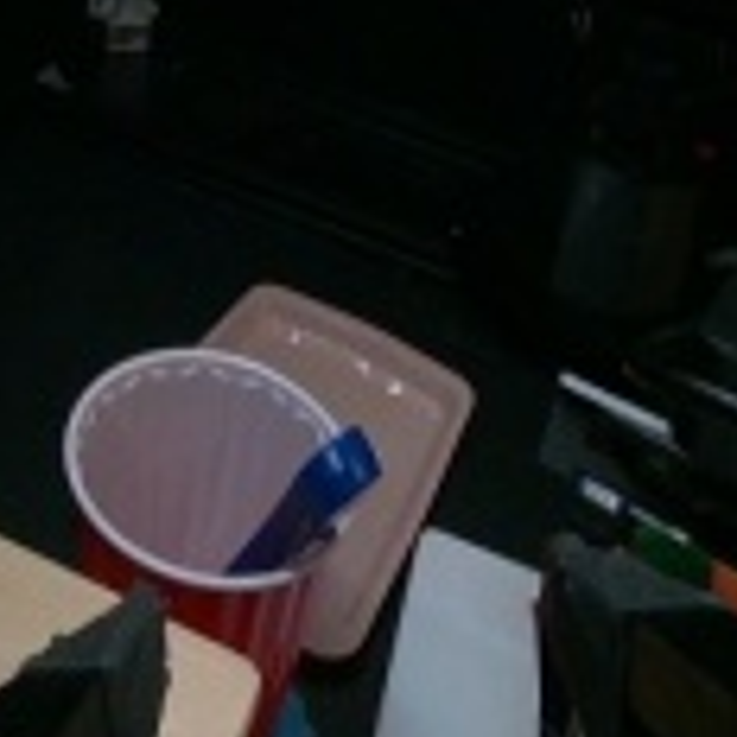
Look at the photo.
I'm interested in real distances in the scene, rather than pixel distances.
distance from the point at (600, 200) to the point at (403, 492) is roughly 22.1 cm
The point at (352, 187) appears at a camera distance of 76.8 cm.
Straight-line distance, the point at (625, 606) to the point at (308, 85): 77.4 cm.
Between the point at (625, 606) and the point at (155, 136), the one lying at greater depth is the point at (155, 136).
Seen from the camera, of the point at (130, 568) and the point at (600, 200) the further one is the point at (600, 200).
